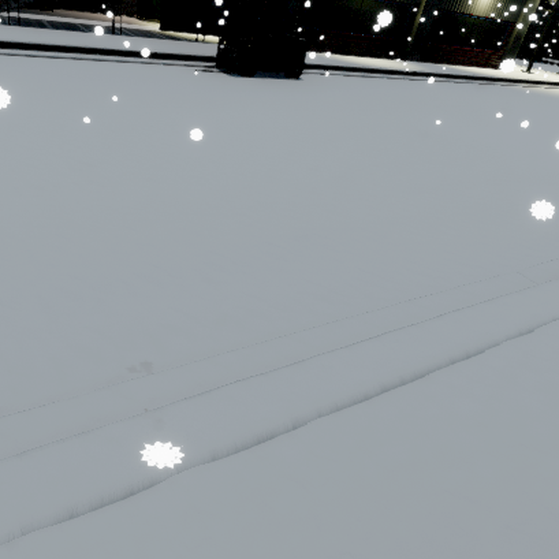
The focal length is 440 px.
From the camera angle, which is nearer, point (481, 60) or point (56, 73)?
point (56, 73)

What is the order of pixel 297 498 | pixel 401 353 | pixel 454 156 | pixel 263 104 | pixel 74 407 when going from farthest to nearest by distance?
pixel 263 104, pixel 454 156, pixel 401 353, pixel 74 407, pixel 297 498

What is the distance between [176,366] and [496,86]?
21.9 m

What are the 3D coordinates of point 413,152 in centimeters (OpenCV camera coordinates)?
(247, -243, 831)

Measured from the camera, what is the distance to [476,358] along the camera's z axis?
128 inches

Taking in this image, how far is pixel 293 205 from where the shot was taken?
5.30 m

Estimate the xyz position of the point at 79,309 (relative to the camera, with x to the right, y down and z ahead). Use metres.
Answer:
(-1.48, 0.21, 3.13)

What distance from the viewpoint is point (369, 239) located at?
4974 millimetres

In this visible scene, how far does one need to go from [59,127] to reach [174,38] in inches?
472

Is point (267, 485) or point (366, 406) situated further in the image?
point (366, 406)

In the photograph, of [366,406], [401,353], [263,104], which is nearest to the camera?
[366,406]

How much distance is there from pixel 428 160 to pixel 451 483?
670cm

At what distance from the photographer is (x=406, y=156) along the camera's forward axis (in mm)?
7998

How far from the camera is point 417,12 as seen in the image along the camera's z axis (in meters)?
20.2

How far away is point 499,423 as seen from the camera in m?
2.84

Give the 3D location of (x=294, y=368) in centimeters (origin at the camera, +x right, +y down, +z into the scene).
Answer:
(7, 51, 273)

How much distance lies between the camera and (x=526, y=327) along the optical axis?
365 cm

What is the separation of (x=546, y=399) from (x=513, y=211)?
4.29 metres

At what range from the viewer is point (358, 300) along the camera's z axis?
13.0 ft

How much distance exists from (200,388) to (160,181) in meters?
3.20

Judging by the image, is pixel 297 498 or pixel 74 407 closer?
pixel 297 498

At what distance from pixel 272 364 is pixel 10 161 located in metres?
4.10

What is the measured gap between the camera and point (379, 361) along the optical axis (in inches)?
116
